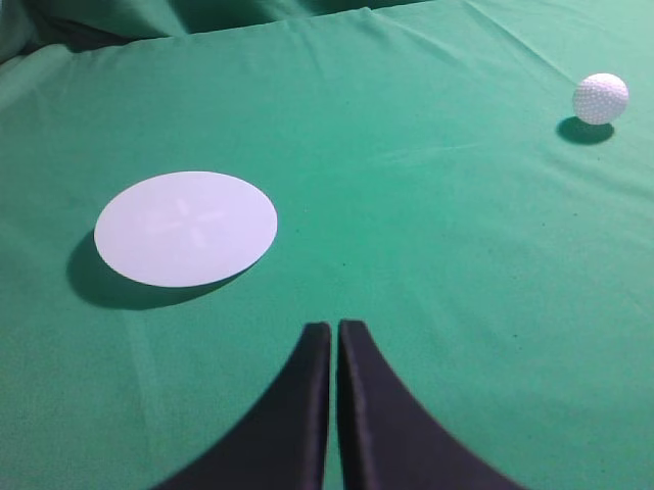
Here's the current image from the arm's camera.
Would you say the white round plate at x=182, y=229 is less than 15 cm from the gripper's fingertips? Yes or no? No
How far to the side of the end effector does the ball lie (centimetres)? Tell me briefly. Close to 20.8 cm to the right.
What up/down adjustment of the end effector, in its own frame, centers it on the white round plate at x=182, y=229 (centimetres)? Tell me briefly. Shift 4.9 cm down.
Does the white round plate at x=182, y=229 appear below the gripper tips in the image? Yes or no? No.
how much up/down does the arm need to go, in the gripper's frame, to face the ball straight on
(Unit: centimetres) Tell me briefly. Offset is 2.5 cm up.
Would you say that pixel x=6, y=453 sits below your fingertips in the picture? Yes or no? Yes.
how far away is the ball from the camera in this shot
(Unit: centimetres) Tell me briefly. Somewhere near 39.3 cm.
